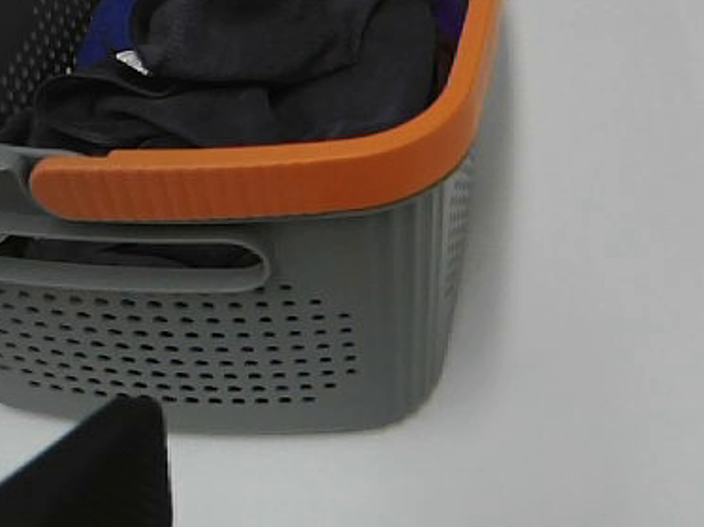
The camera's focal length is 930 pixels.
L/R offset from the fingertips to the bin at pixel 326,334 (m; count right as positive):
-0.046
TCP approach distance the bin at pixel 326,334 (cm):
23.0
